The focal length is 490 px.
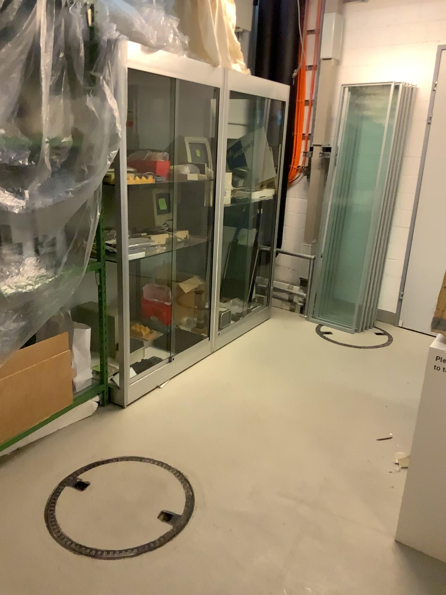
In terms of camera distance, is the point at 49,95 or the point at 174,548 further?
the point at 49,95

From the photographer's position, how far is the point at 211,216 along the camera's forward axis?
3.71 m

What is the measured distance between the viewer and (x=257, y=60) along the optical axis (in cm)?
455

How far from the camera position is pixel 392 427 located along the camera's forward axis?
2852 mm

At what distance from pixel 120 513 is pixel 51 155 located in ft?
5.32

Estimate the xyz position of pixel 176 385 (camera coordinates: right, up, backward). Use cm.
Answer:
(-30, -63, -326)

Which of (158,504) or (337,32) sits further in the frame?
(337,32)

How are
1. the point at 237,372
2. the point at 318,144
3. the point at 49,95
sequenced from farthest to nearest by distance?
the point at 318,144, the point at 237,372, the point at 49,95

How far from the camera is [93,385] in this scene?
288 cm

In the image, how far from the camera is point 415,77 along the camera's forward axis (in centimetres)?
402

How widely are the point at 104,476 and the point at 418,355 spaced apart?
8.66 feet

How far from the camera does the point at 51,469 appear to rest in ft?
7.82

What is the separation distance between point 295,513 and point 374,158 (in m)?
2.95

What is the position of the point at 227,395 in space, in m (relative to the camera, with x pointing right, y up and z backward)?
(0.04, -0.67, -3.17)

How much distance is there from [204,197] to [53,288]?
63.8 inches

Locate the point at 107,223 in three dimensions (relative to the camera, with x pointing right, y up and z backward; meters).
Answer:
(-0.61, 0.36, -2.63)

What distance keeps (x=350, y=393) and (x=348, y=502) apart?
108 cm

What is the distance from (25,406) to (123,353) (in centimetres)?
63

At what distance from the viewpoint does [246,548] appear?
1.98m

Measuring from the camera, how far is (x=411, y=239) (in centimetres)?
433

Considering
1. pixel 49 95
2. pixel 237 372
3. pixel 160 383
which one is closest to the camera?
pixel 49 95

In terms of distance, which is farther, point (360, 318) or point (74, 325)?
point (360, 318)

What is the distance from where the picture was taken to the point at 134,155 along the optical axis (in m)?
2.96
